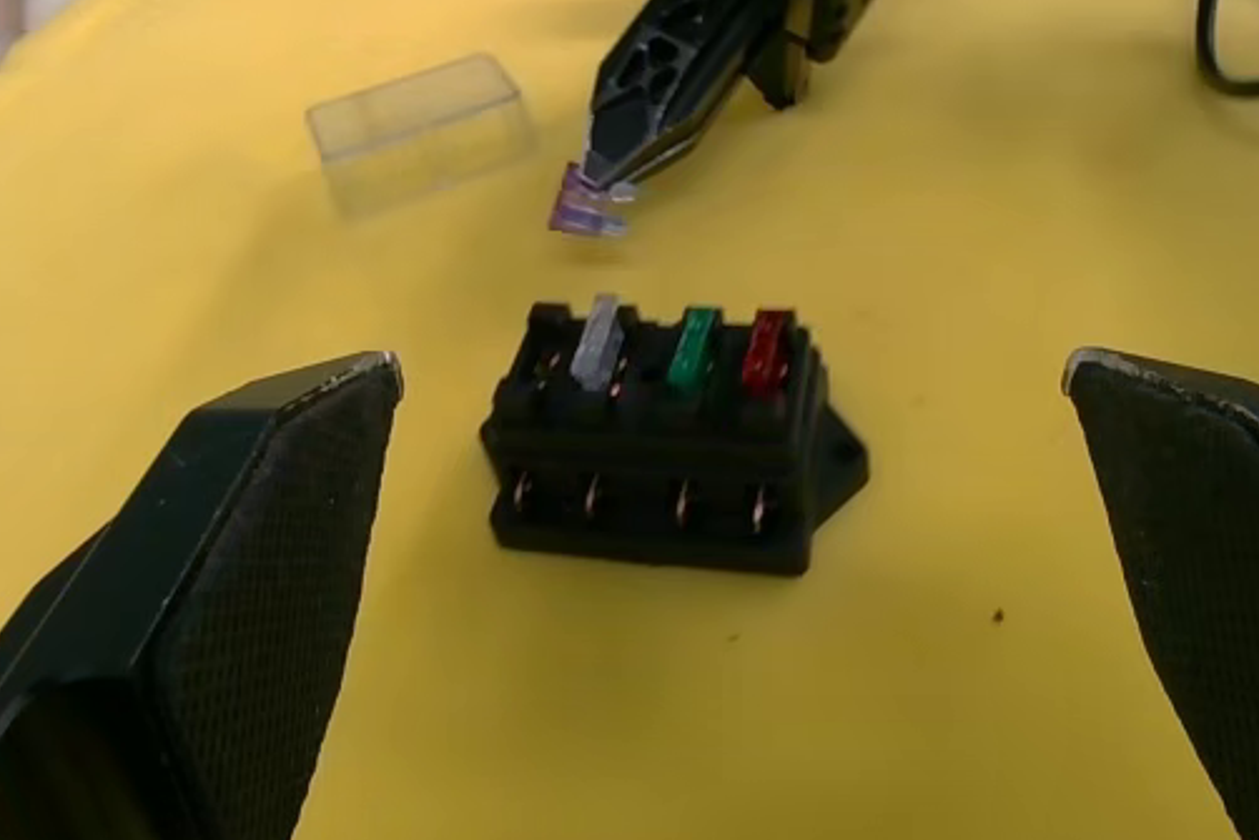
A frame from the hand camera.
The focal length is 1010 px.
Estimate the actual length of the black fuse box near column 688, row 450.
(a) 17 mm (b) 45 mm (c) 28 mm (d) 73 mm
d
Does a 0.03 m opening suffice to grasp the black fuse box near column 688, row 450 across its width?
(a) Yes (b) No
b
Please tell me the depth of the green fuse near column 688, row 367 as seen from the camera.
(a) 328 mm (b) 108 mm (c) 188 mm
c
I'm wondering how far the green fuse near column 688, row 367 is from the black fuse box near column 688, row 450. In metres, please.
0.016 m
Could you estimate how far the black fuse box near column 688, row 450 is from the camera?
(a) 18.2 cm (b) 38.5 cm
a
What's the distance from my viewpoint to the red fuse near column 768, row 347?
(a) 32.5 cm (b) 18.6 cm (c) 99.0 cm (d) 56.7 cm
b
